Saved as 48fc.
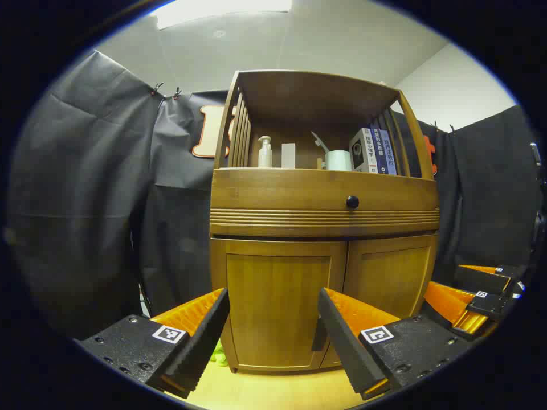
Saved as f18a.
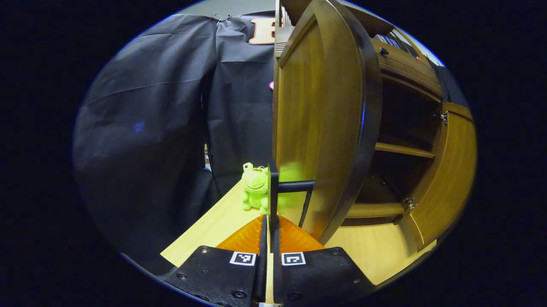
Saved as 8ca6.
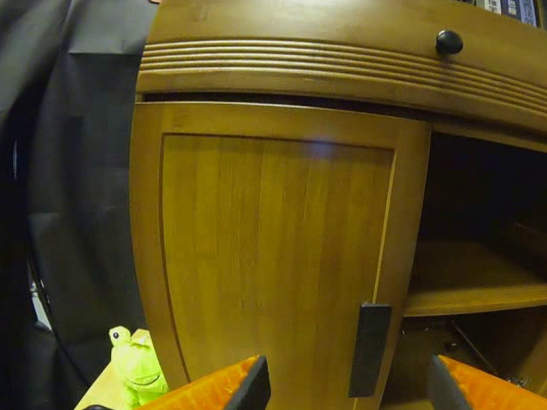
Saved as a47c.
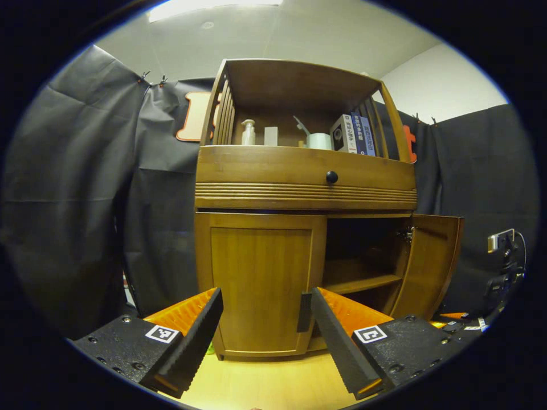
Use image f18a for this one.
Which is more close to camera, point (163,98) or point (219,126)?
point (163,98)

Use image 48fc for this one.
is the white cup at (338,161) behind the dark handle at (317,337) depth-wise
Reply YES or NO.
YES

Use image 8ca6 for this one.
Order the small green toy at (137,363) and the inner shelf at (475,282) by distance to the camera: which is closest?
inner shelf

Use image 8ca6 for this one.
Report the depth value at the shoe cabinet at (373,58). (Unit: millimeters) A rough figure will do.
245

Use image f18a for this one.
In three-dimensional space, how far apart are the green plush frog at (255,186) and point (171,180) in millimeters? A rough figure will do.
414

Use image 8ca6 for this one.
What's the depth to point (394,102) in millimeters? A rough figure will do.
251

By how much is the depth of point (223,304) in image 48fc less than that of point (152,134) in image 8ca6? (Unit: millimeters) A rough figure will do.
149

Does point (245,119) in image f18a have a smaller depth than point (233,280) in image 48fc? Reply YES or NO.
NO

